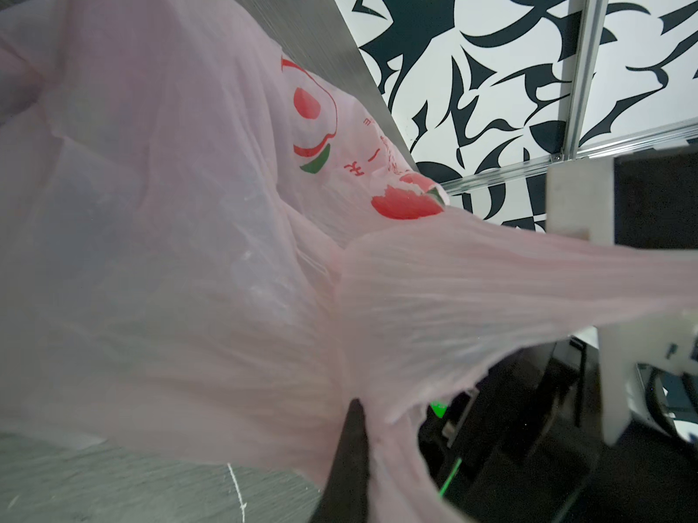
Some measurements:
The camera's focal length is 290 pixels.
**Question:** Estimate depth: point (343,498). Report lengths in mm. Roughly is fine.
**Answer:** It's 60 mm away.

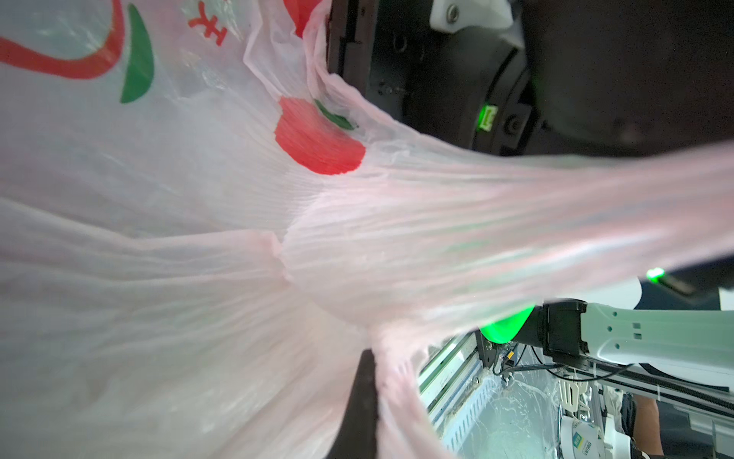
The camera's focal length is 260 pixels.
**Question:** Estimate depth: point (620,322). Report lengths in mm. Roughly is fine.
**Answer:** It's 307 mm away.

